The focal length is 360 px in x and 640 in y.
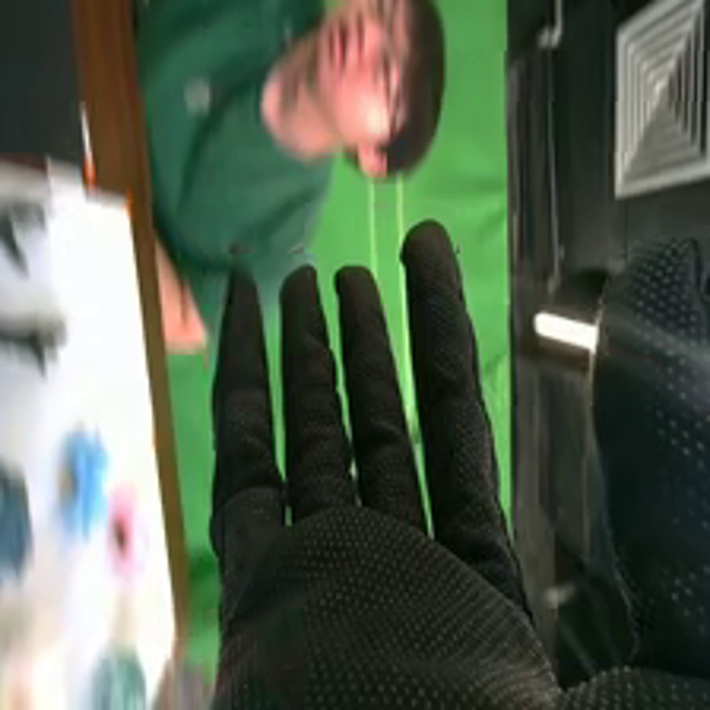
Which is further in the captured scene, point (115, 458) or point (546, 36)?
point (546, 36)

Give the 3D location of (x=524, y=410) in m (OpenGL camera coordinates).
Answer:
(1.391, -0.272, -2.988)

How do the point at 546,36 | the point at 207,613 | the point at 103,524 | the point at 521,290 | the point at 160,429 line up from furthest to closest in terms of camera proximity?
the point at 521,290, the point at 546,36, the point at 207,613, the point at 160,429, the point at 103,524

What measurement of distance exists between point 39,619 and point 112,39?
0.323 meters

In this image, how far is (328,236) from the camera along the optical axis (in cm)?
137.5

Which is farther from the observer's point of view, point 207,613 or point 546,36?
point 546,36

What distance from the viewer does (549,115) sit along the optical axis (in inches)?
92.86

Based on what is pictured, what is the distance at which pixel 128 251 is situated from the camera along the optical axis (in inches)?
14.91

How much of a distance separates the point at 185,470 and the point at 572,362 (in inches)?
94.28

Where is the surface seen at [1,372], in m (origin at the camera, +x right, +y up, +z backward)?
(-0.222, -0.007, -0.222)

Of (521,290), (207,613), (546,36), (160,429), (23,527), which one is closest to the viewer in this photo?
(23,527)

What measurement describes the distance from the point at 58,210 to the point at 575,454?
2.899 m

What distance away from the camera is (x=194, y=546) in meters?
1.399

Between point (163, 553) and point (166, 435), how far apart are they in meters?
0.079

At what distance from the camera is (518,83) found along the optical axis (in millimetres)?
2558

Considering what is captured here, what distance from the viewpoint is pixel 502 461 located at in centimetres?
156.1

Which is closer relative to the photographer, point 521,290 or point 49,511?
point 49,511

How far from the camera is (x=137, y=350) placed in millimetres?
386

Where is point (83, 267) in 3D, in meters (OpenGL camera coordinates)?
(-0.235, 0.041, -0.304)

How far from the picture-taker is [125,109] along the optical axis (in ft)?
1.289

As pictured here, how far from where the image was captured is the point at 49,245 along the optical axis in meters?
0.266

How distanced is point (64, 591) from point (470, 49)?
61.10 inches

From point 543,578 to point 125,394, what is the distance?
323.3cm
